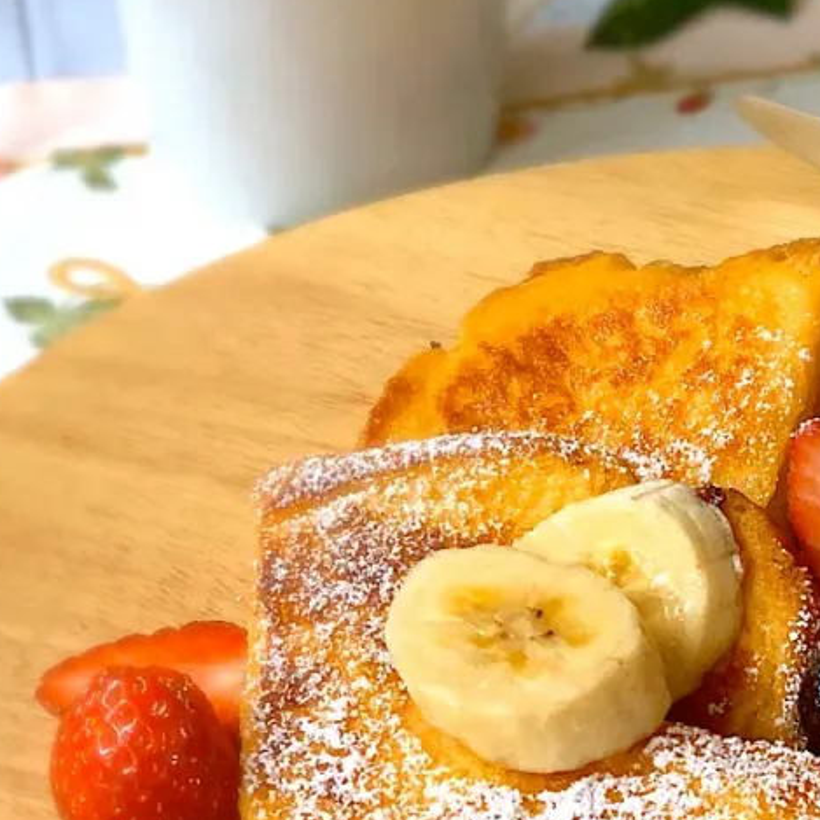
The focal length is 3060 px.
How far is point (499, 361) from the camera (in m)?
0.409
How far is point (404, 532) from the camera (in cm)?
37.3
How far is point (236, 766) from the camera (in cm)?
36.1
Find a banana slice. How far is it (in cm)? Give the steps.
Position in the image: (525, 656)
Opposite edges: (396, 600), (665, 715)
Span in pixels = √((665 − 396)² + (715 − 600)²) = 293 px
Actual span ≈ 3.3 cm
Distance from the camera = focal length × actual span ÷ span in pixels = 3060 × 3.3 ÷ 293 = 34.5 cm
